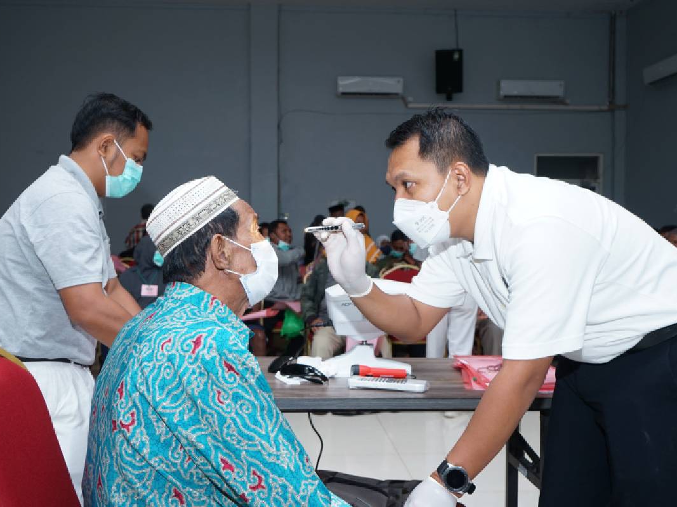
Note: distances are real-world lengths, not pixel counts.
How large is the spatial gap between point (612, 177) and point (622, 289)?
8.38 meters

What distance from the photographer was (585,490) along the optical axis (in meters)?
1.51

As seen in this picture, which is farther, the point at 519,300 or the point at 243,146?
the point at 243,146

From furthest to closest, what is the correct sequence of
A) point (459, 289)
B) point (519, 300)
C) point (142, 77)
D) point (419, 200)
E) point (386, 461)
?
point (142, 77), point (386, 461), point (459, 289), point (419, 200), point (519, 300)

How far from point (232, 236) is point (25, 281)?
29.2 inches

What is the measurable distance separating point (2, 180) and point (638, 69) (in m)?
8.12

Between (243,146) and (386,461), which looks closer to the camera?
(386,461)

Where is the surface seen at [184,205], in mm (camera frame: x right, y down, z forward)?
(-273, -85, 1183)

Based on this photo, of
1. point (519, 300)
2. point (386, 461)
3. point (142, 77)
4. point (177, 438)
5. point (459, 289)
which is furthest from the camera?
point (142, 77)

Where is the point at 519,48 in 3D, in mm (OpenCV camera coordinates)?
(2371, -2683, 8779)

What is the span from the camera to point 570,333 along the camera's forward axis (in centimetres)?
119

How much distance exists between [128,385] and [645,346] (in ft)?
3.30

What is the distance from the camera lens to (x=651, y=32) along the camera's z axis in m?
8.24

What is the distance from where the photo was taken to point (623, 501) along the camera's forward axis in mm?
1349

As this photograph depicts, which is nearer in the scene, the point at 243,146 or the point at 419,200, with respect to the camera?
the point at 419,200

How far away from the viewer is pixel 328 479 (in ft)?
5.65

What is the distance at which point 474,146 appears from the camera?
1408 millimetres

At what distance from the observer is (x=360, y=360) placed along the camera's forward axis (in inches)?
80.5

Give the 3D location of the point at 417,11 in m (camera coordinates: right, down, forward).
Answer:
(1.02, -3.11, 8.61)

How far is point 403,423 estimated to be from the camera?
383cm

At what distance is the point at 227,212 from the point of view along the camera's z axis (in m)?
1.22

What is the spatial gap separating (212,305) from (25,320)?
0.82m

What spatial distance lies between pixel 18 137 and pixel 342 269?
308 inches
